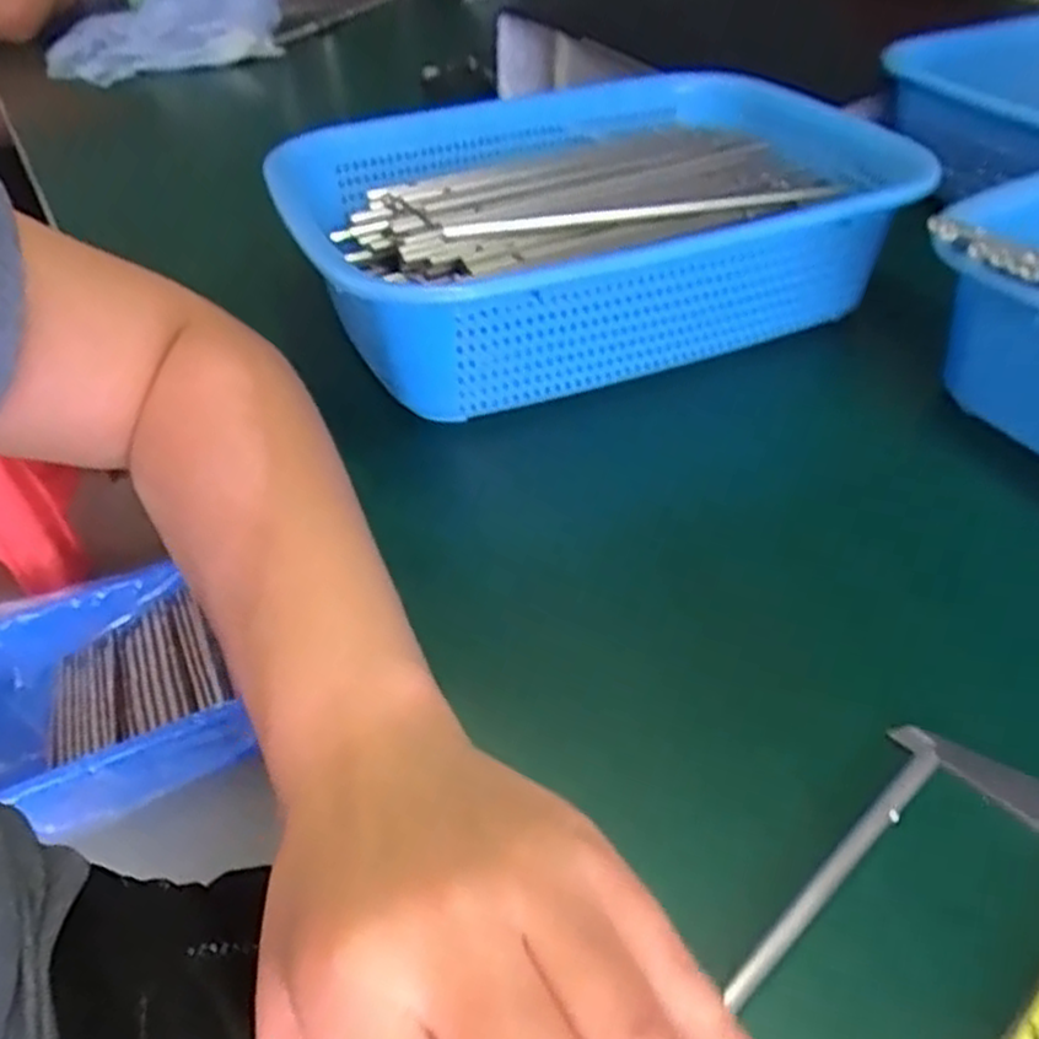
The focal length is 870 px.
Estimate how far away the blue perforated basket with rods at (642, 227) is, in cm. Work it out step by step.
Endpoints: (325, 287), (941, 175)
Actual size ≈ 30.9 cm
Size in the image = √((941 - 325)² + (287 - 175)²) = 626 px
Distance from the camera = focal length · actual size / size in the image = 870 · 30.9 / 626 = 42.9 cm
